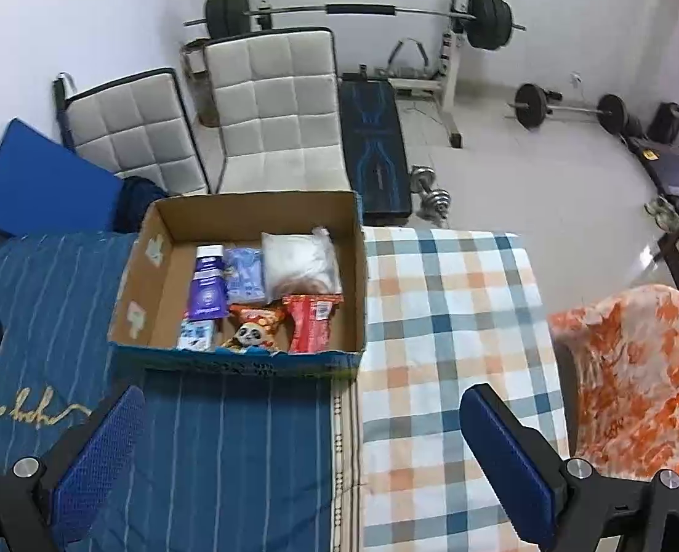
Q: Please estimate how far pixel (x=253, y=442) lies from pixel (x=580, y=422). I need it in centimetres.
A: 65.5 centimetres.
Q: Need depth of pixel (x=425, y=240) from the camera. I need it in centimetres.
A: 64.4 centimetres.
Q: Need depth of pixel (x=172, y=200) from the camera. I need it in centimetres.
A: 55.5 centimetres.
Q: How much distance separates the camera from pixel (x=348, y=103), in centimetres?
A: 176.8 centimetres.
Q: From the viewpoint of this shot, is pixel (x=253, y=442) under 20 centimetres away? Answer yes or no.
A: No.
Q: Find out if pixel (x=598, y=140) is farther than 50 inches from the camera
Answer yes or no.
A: Yes.
